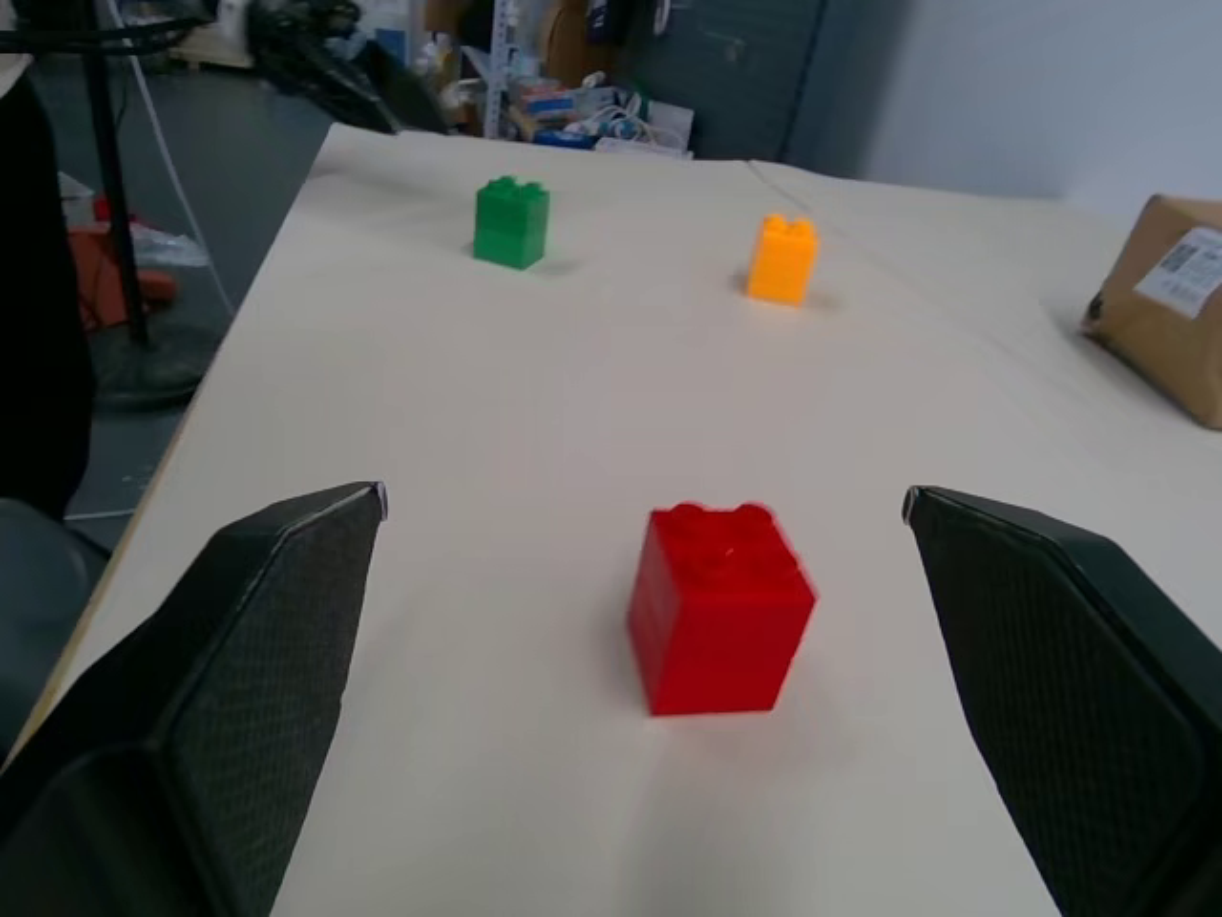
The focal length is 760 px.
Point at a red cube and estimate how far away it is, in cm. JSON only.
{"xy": [722, 597], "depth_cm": 16.1}
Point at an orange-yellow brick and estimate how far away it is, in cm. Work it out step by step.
Pixel: (787, 249)
Endpoints: (774, 300), (793, 222)
Size in the image = √((793 - 774)² + (300 - 222)²) = 80 px
Real size ≈ 4.3 cm
Distance = focal length × real size / size in the image = 760 × 4.3 / 80 = 40.9 cm
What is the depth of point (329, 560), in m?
0.083
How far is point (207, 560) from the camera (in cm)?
7.0
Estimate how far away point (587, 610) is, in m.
0.206
